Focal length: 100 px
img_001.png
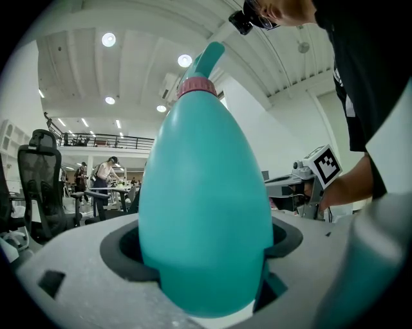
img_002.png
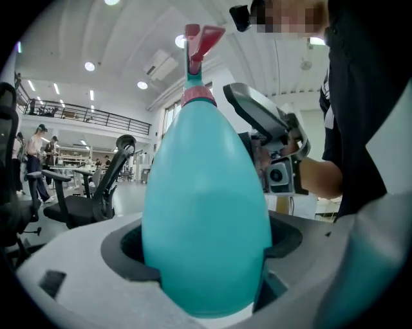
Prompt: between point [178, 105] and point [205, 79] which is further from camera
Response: Point [178, 105].

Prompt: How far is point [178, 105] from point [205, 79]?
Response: 6.6 ft.

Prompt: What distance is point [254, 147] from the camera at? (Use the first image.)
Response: 5.5 ft.

